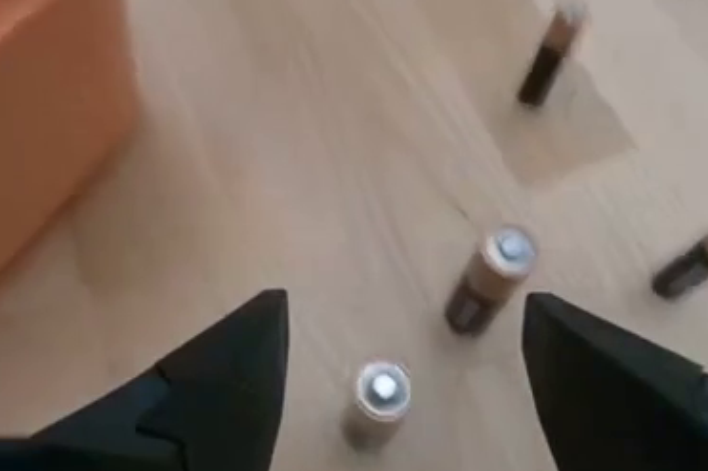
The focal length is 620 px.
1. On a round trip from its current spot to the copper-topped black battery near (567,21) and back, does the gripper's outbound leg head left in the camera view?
No.
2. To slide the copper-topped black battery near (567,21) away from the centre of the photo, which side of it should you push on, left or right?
Left.
